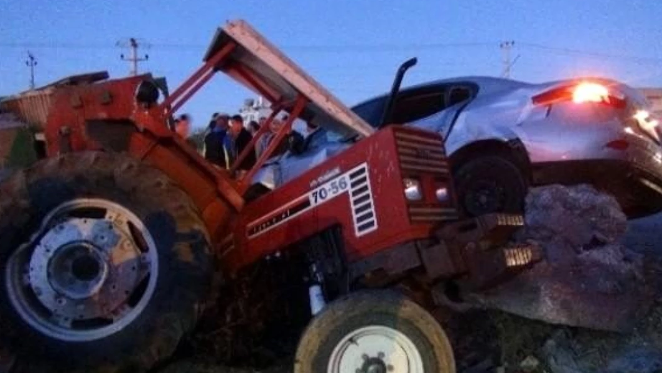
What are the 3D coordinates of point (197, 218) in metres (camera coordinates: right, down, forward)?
(-0.81, 0.19, 4.62)

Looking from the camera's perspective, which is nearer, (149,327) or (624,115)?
(149,327)

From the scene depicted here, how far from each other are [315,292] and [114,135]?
1.64 meters

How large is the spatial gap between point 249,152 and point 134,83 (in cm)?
108

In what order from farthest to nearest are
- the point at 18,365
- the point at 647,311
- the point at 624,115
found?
1. the point at 624,115
2. the point at 647,311
3. the point at 18,365

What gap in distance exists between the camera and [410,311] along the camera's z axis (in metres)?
3.97

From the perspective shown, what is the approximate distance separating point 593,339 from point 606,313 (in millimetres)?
210

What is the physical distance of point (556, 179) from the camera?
7.10m

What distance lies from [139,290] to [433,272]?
185 cm

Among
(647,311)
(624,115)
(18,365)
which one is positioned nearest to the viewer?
(18,365)

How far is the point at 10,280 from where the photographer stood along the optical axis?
4.59 m

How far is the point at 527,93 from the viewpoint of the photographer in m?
7.35

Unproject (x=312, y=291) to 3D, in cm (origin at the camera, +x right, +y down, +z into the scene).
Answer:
(-12, 65, 468)

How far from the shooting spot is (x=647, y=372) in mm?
4612

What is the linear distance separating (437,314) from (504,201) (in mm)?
2378

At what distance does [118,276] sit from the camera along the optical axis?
4.59m

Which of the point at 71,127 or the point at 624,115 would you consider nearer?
the point at 71,127

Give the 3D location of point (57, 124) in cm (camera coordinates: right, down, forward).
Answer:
(-176, -40, 493)

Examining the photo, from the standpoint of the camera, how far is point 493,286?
4640mm

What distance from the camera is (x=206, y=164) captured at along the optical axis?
5047mm

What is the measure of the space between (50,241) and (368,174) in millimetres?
1951

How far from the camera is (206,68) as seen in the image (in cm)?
510

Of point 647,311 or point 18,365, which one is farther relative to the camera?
point 647,311
